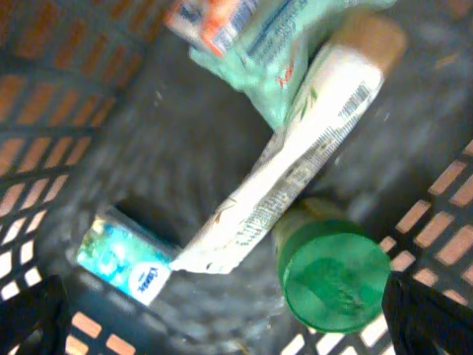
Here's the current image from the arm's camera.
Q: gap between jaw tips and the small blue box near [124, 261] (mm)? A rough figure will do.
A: 180 mm
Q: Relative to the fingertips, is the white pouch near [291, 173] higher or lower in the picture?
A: higher
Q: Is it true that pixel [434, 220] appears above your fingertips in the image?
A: yes
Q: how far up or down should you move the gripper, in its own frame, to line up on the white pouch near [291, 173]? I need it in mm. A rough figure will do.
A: 21 mm down
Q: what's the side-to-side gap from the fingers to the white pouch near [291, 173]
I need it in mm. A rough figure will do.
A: 44 mm right
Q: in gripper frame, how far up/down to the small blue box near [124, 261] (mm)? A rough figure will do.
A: 98 mm down
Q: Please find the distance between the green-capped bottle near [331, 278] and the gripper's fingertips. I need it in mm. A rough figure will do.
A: 117 mm
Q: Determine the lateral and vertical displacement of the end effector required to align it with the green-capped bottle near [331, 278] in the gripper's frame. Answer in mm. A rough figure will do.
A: 63 mm right, 66 mm down
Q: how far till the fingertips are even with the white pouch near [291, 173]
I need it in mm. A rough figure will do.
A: 128 mm
